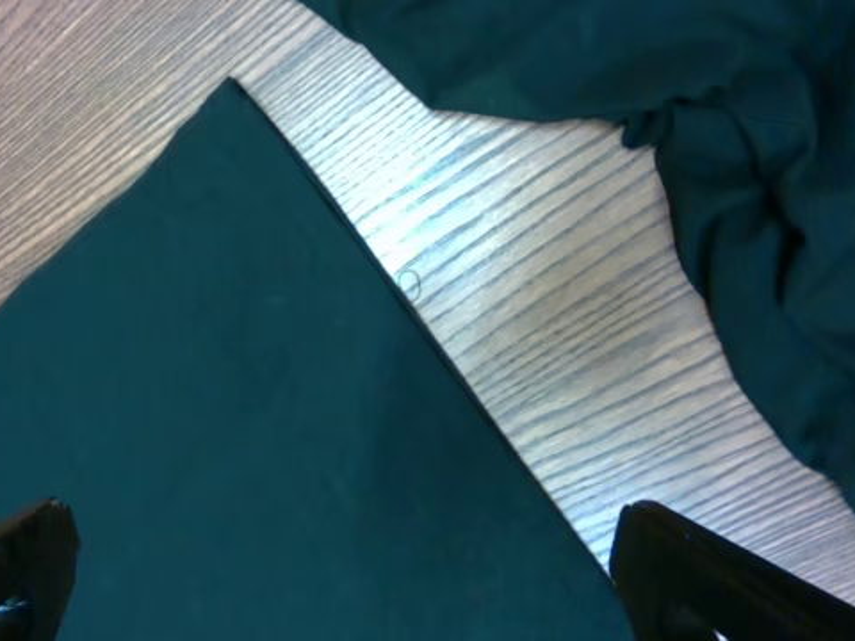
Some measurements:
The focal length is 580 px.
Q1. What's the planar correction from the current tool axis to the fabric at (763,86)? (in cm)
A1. right 15.9cm, up 6.1cm

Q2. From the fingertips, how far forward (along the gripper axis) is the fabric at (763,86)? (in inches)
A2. 6.5in

